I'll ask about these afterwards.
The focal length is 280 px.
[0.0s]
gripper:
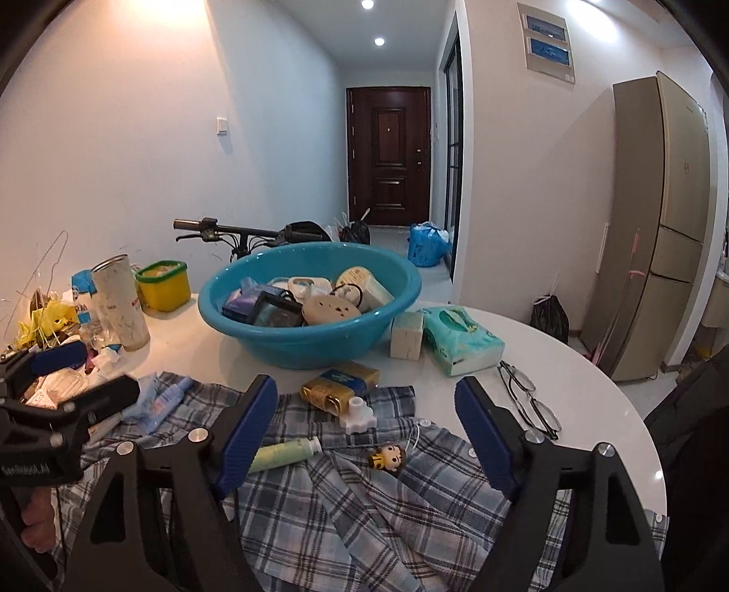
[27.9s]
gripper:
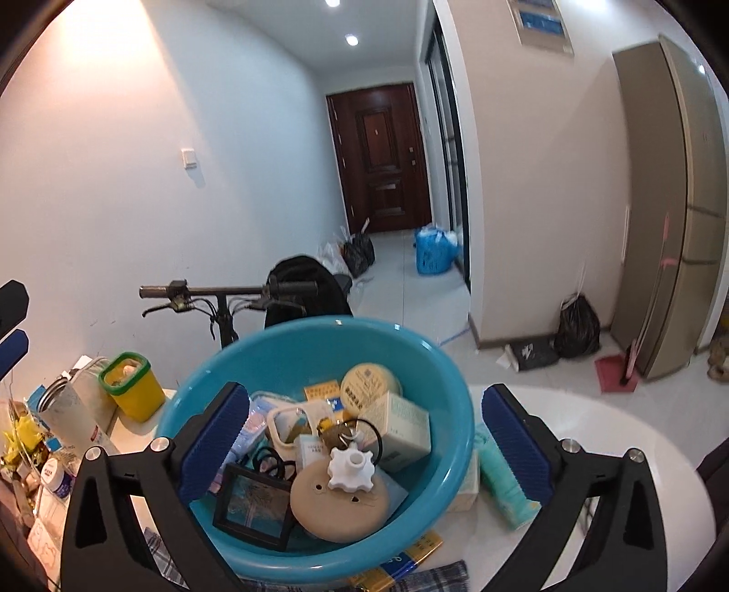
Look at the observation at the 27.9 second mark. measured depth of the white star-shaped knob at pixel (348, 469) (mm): 193
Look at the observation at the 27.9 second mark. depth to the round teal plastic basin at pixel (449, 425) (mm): 225
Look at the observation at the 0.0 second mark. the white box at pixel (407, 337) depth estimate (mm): 377
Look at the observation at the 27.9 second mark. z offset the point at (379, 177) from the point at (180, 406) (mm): 3317
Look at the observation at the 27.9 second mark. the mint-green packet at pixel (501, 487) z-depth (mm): 196
